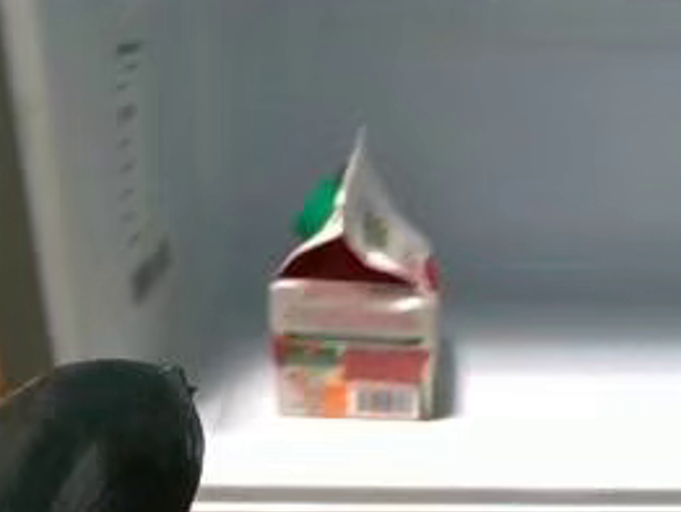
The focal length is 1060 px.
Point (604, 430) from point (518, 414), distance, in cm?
About 3.9cm.
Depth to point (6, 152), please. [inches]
Roughly 15.0in from the viewpoint.
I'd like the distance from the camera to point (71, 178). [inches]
Somewhere near 15.6in.
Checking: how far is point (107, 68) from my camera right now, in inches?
About 16.8in.
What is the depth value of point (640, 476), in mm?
Estimated at 423mm.
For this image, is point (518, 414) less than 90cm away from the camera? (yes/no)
Yes
